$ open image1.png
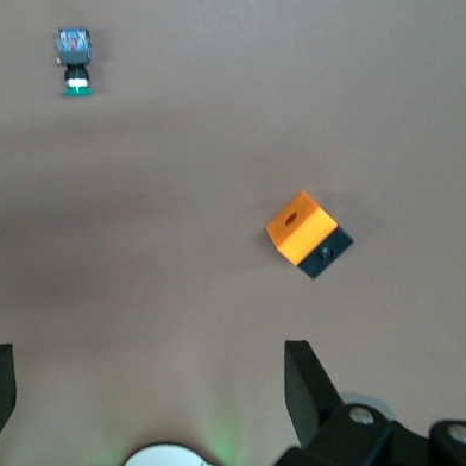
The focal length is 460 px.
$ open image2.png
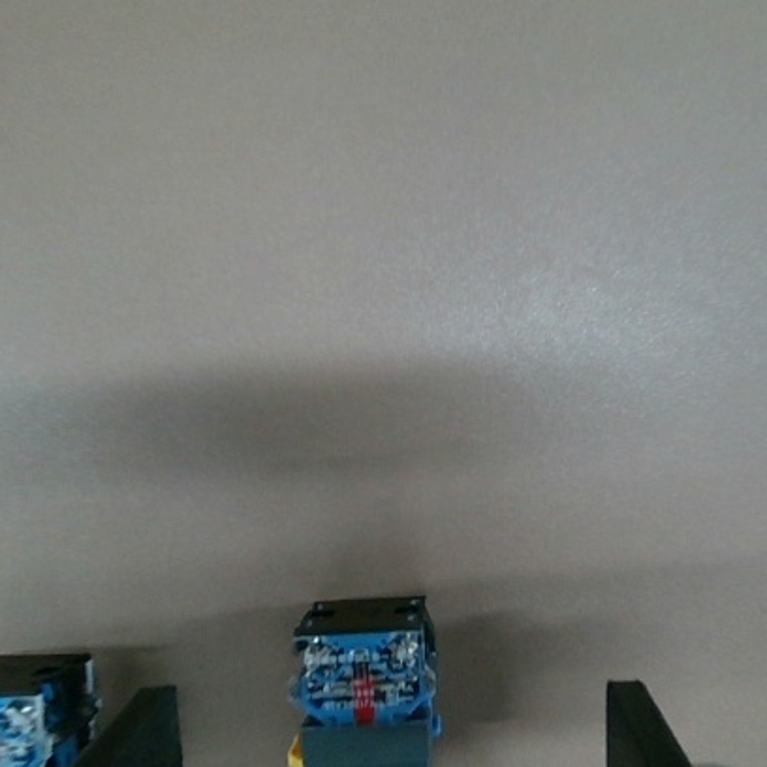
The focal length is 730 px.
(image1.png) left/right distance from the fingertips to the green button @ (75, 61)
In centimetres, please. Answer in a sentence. The off-center distance of the green button @ (75, 61) from the gripper centerline is 10.9 cm to the left.
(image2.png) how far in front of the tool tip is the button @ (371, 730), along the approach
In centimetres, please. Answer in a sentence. Along the gripper's pointing direction, the button @ (371, 730) lies ahead of the fingertips by 1.8 cm.
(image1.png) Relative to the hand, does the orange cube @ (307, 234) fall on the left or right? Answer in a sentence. To bring the tool in line with the orange cube @ (307, 234), nudge it right.
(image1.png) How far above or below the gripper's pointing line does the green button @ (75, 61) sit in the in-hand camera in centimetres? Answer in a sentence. The gripper's vertical error to the green button @ (75, 61), expressed in its own frame, is 15.8 cm up.
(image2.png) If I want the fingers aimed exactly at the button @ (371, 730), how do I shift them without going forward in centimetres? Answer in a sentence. The lateral and vertical move bringing the gripper in line with the button @ (371, 730) is 0.7 cm to the left and 1.8 cm down.
